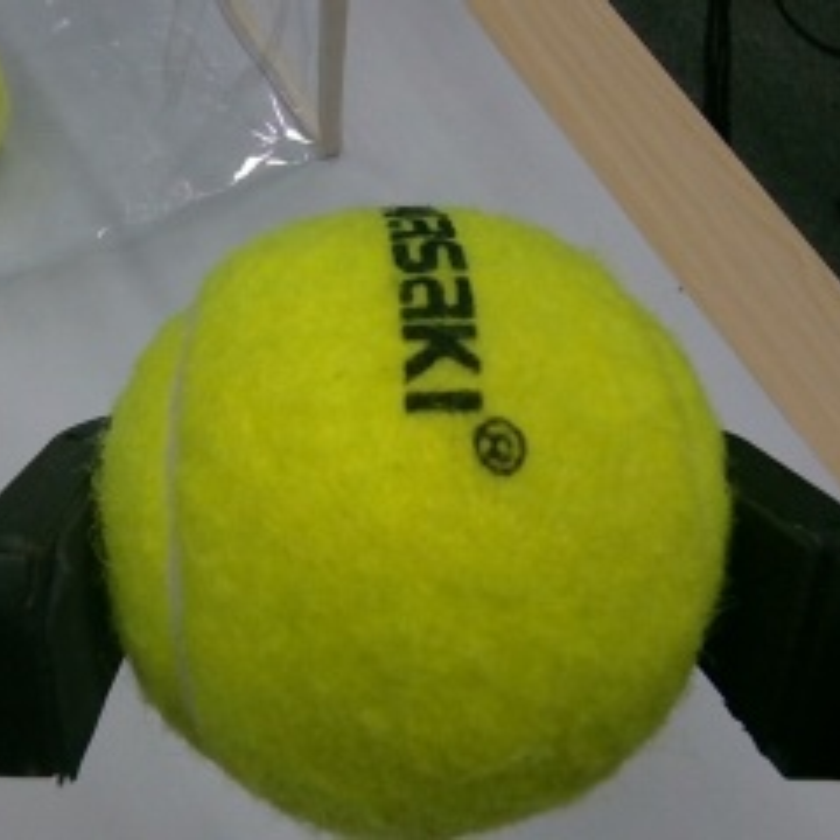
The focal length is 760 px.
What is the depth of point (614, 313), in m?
0.072
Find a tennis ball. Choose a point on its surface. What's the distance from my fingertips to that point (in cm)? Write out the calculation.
Where the fingertips would meet: pixel (388, 463), depth ≈ 11.2 cm
Tennis ball: pixel (414, 502), depth ≈ 6.0 cm
Ahead = object depth - fingertip depth = 6.0 - 11.2 = -5.2 cm
Right of the fingertips ≈ -0.2 cm
Down from the fingertips ≈ 0.0 cm
Total distance = √(ahead² + right² + down²) = √((-5.2)² + (-0.2)² + 0.0²) = 5.2 cm
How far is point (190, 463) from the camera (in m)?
0.066
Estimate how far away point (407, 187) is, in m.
0.348
